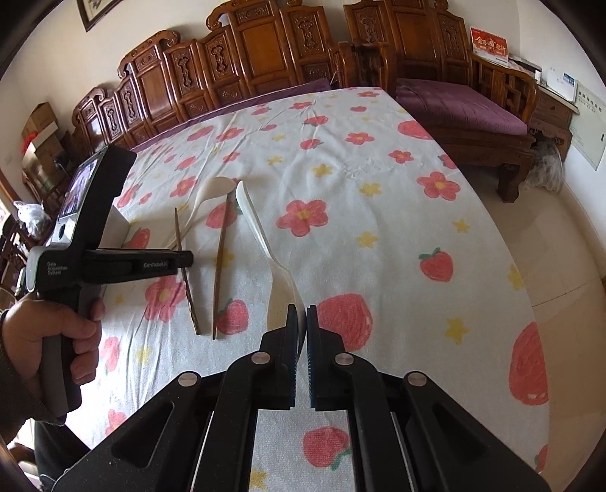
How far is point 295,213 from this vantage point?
255 mm

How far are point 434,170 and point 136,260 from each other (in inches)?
13.09

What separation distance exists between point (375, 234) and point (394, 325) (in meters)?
0.091

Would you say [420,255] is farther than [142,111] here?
No

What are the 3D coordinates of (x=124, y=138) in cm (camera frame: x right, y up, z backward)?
(-123.5, 81.5, -112.4)

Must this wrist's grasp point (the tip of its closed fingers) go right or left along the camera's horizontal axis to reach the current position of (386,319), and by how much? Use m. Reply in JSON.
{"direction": "right", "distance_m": 0.065}

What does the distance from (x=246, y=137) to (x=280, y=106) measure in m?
0.170

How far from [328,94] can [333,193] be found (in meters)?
0.415

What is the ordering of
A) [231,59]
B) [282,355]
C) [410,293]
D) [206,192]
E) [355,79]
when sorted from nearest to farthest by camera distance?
[282,355] → [410,293] → [206,192] → [355,79] → [231,59]

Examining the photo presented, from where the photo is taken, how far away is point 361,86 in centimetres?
51.0

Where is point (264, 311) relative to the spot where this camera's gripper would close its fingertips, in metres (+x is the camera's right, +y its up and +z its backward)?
(-0.033, -0.012, -0.066)

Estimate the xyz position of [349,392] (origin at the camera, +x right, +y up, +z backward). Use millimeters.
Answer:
(16, -46, -67)

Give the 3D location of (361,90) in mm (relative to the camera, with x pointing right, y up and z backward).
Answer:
(155, 428, -482)

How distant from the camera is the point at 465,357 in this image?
0.135m

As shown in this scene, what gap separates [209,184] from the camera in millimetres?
292

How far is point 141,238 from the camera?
0.302 m

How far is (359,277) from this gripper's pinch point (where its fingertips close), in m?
0.083

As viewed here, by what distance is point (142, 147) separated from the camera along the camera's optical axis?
1043 mm

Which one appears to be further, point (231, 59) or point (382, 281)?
point (231, 59)

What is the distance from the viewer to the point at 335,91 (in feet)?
1.644

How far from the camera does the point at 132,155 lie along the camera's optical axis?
129 mm

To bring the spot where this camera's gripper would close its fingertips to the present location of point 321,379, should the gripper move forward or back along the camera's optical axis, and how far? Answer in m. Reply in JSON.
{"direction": "back", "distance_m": 0.057}

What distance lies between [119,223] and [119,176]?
25.5 cm

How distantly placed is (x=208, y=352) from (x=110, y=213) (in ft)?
0.968

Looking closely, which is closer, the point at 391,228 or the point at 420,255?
the point at 420,255

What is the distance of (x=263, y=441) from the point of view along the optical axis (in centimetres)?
13.2

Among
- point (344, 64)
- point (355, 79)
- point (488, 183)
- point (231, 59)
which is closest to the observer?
point (344, 64)
